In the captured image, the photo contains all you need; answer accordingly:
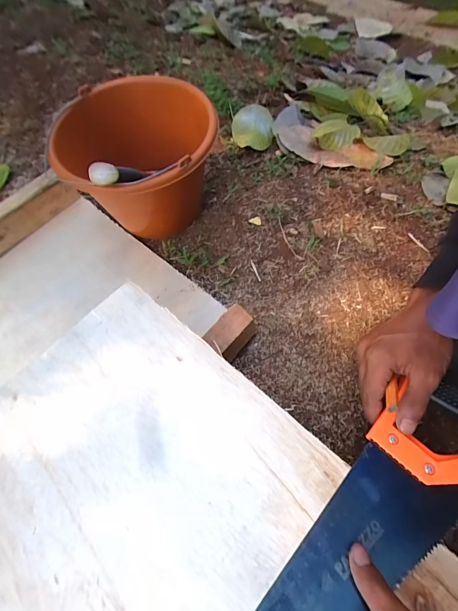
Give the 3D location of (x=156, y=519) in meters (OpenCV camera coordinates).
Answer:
(-0.070, 0.206, 0.320)

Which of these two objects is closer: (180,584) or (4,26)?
(180,584)

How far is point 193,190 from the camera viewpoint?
631 mm

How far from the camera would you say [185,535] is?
1.018 ft

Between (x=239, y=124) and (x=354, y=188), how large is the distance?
298 mm

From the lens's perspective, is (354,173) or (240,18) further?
(240,18)

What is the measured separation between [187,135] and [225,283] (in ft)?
1.012

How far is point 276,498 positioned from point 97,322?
28.3 centimetres

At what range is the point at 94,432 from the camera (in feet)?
1.181

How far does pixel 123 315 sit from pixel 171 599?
0.948 ft

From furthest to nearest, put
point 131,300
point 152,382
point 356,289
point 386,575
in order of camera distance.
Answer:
1. point 356,289
2. point 131,300
3. point 152,382
4. point 386,575

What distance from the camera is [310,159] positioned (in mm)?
694

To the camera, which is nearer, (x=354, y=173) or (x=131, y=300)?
(x=131, y=300)

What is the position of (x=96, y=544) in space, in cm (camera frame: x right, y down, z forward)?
(-12.5, 22.4, 31.2)

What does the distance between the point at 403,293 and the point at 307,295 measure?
14.6 centimetres

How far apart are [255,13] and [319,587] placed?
244.2 centimetres

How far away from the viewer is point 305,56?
1.506 meters

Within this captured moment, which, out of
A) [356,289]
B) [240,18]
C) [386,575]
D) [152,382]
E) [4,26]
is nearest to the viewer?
[386,575]

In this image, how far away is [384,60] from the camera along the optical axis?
1616 mm

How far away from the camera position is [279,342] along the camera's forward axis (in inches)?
19.42

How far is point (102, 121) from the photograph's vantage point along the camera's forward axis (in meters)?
0.603

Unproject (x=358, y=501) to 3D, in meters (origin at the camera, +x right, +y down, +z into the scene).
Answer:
(0.122, 0.184, 0.314)

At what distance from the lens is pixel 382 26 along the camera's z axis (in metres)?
1.790
